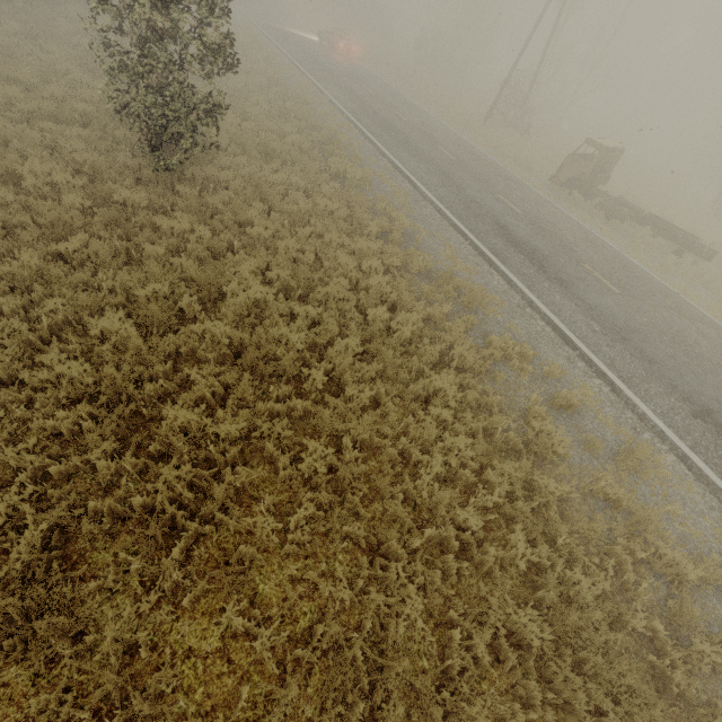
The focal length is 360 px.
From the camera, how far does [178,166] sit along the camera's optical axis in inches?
413

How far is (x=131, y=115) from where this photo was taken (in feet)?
28.3

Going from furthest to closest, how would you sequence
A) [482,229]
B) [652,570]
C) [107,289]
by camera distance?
1. [482,229]
2. [107,289]
3. [652,570]

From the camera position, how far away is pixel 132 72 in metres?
8.63

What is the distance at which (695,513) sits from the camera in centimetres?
651

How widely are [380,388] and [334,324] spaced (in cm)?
154

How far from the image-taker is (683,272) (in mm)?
14945

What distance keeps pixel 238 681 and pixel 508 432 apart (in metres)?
5.46

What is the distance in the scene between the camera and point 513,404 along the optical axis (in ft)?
23.9

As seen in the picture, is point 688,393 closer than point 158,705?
No

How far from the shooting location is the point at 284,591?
4.37 m

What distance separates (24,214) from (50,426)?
5.11 meters

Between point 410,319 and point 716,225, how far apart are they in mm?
25563

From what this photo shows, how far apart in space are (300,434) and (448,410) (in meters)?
2.71

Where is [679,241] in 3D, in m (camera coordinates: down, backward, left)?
(-5.35, -16.23, -14.33)

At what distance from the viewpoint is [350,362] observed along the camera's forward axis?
6.55m

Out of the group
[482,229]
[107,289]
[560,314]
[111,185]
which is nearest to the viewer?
[107,289]

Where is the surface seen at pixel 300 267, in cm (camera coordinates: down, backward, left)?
(-201, -780, 130)

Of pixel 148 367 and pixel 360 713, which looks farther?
pixel 148 367

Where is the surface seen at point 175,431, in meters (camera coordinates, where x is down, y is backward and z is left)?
(0.98, -5.03, 2.59)

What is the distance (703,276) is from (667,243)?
9.44ft

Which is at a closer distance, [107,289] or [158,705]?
[158,705]
